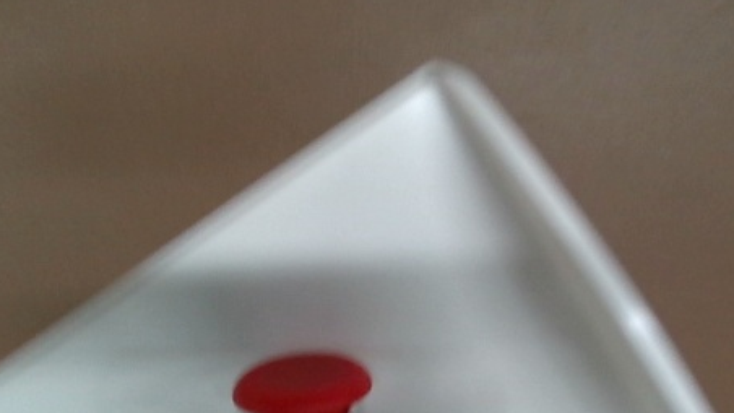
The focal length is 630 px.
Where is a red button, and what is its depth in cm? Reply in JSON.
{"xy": [304, 392], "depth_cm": 17.3}
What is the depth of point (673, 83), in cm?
31.8
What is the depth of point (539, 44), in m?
0.316
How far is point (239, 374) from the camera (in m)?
0.193
